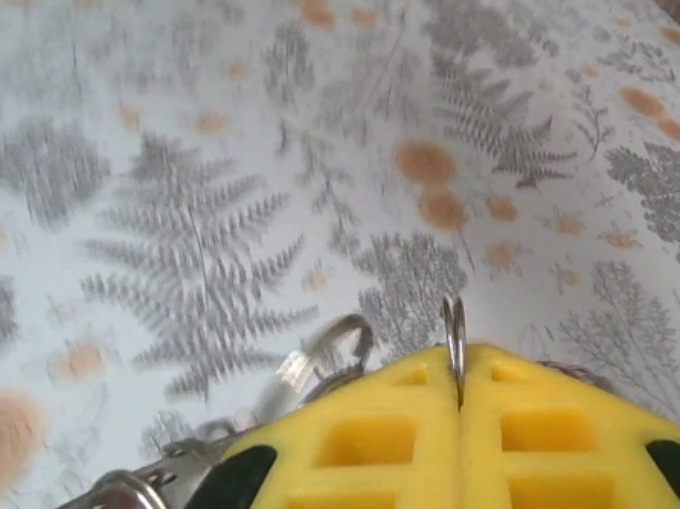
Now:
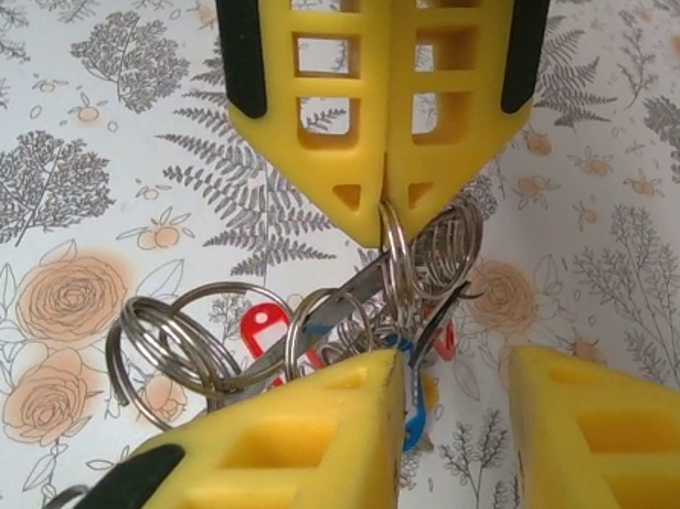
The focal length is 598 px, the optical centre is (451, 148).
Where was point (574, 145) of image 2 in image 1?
[540, 206]
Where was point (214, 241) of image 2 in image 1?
[142, 357]
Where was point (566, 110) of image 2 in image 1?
[526, 171]
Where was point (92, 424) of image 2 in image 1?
out of view
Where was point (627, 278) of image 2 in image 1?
[619, 339]
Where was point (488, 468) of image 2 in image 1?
out of view
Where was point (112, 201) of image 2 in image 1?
[16, 325]
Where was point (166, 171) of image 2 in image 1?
[84, 282]
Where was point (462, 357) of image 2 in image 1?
hidden
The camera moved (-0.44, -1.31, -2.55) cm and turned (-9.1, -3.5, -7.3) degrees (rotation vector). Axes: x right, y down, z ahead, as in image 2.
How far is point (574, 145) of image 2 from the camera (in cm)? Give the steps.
Same point in image 1: (540, 206)
Lens distortion: small
Without the rotation = (540, 206) rotated by (9.1, 3.5, 7.3) degrees = (575, 124)
Shift in y = 124 - 145 = -21 px
Pixels from centre = 124 - 148 = -24 px
Depth = (focal length · move down - pixels from centre · move ahead) / shift = (598 · (-1.31) - (-24) · (-2.55)) / (-21) = (-783.38 - 61.2) / (-21) = -844.58 / (-21) = 40.2 cm
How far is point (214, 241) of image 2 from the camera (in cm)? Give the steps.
Same point in image 1: (142, 357)
Lens distortion: small
Without the rotation = (142, 357) rotated by (9.1, 3.5, 7.3) degrees = (180, 216)
Shift in x = 180 - 214 = -34 px
Pixels from centre = 180 - 451 = -271 px
Depth = (focal length · move right - pixels from centre · move ahead) / shift = (598 · (-0.44) - (-271) · (-2.55)) / (-34) = (-263.12 - 691.05) / (-34) = -954.17 / (-34) = 28.1 cm
